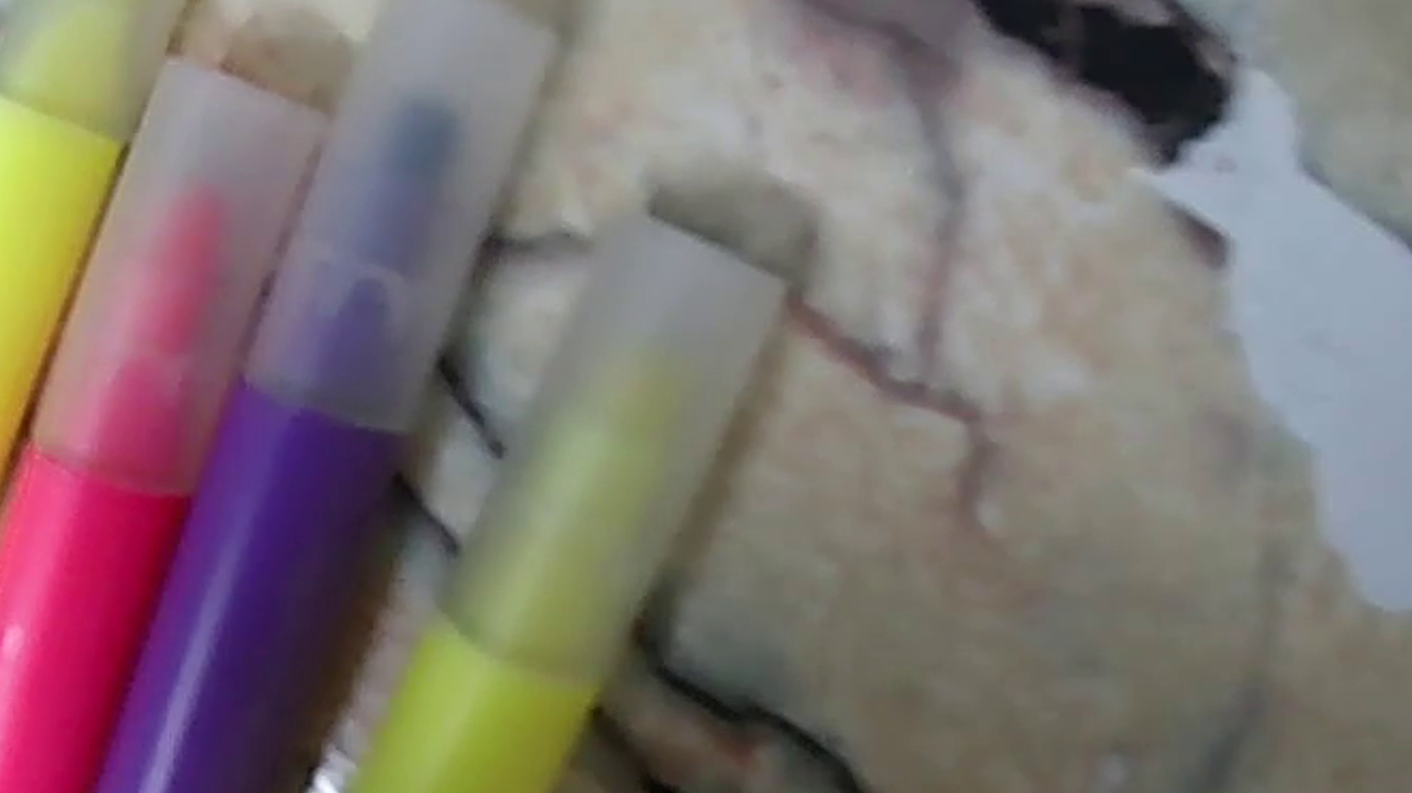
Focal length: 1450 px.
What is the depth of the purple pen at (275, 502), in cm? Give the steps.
Real span ~ 1.4 cm
Edge pixels: (204, 477), (365, 535)
Span in the image = sqrt((365 - 204)**2 + (535 - 477)**2) = 171 px
Depth = focal length * real span / span in the image = 1450 * 1.4 / 171 = 11.9 cm
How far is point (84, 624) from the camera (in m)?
0.116
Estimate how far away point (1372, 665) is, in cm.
10.4
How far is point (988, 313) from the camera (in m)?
0.115
